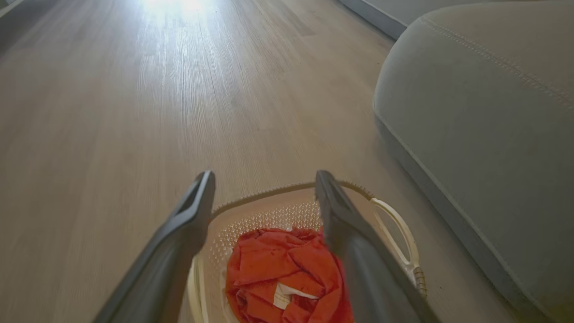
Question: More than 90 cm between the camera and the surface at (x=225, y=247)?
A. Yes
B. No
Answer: B. No

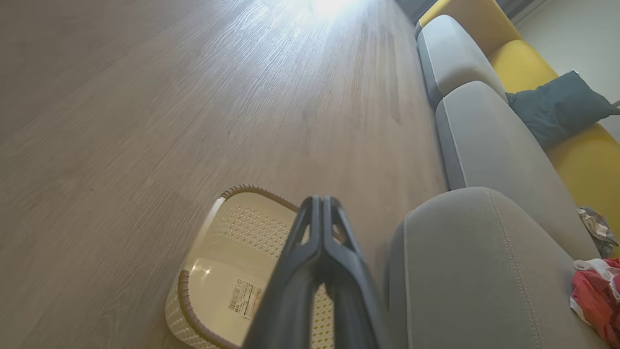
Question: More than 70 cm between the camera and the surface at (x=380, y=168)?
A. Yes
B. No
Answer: A. Yes

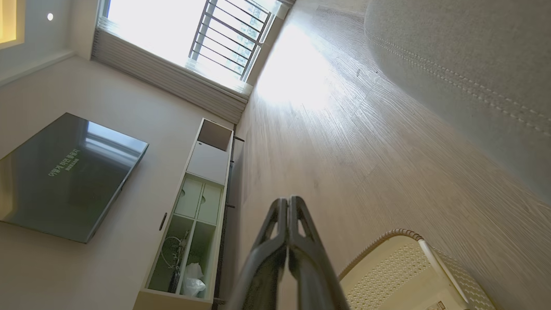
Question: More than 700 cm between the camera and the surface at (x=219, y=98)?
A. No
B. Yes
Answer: A. No

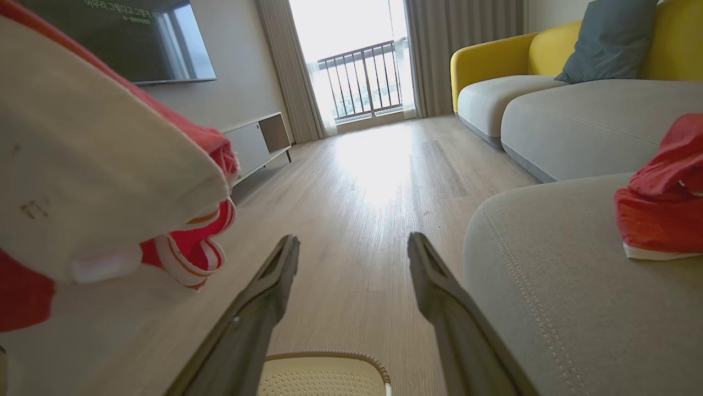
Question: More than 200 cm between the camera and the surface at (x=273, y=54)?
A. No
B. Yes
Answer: B. Yes

